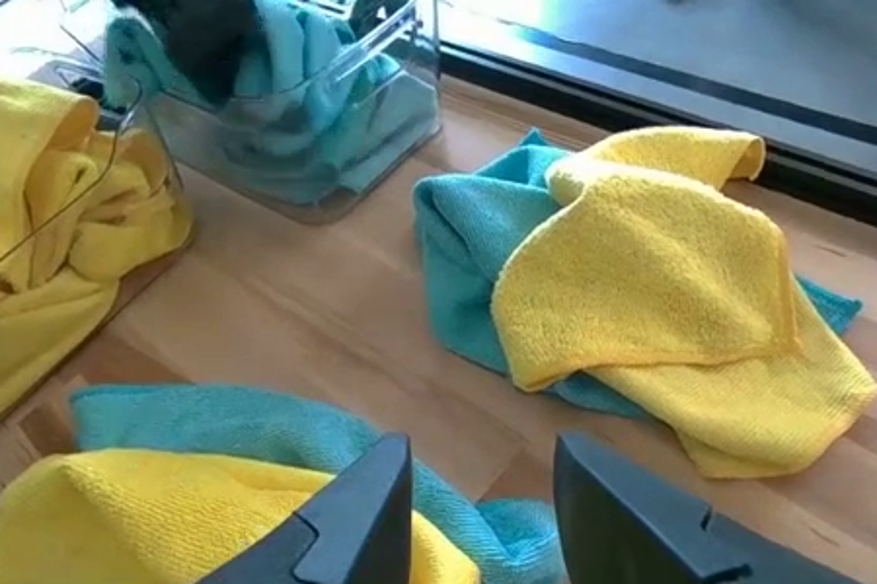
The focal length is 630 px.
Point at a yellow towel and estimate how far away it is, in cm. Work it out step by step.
Pixel: (649, 298)
Edge pixels: (524, 388), (789, 264)
Span in pixels = sqrt((789 - 524)**2 + (388 - 264)**2) = 293 px
True span ~ 14.2 cm
Depth = focal length * true span / span in pixels = 630 * 14.2 / 293 = 30.5 cm
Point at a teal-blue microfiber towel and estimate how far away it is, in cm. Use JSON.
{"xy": [482, 207], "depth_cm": 33.9}
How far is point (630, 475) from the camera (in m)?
0.087
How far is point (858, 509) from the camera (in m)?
0.275
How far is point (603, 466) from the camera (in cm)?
9.0
